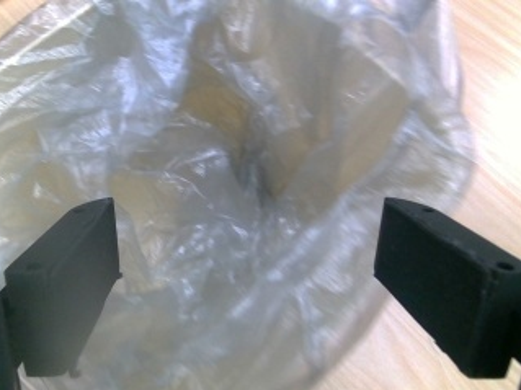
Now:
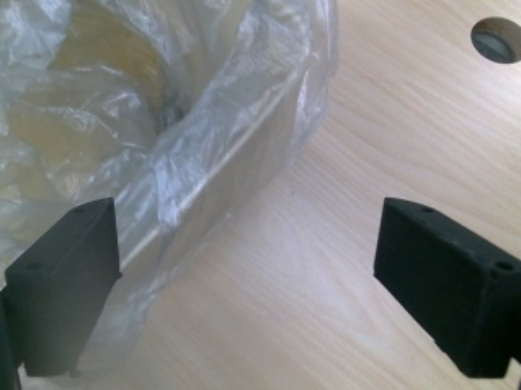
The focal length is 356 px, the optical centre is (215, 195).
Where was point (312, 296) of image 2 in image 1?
[376, 376]
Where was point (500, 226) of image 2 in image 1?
out of view
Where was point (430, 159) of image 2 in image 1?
[510, 240]
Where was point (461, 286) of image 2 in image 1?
on the gripper
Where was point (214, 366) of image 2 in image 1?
out of view
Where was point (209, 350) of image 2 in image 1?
out of view
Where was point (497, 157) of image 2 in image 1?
out of view
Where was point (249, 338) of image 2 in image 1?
out of view
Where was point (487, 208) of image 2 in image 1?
out of view
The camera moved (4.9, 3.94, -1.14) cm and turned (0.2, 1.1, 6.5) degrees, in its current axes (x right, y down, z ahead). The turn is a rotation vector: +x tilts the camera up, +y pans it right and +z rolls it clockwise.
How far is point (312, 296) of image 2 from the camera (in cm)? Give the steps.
In image 1: (376, 376)
Lens distortion: small
Without the rotation = (376, 376) rotated by (-0.2, -1.1, -6.5) degrees = (387, 357)
Shift in x = 387 − 312 = 75 px
Pixels from centre = 387 − 215 = 172 px
Depth = (focal length × move right − pixels from centre × move ahead) ÷ shift = (356 × 4.9 − 172 × (-1.14)) ÷ 75 = (1744.4 − (-196.08)) ÷ 75 = 1940.48 ÷ 75 = 25.9 cm
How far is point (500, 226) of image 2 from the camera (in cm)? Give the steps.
In image 1: out of view, so can't triangulate
Depth by eye ≈ 26.6 cm
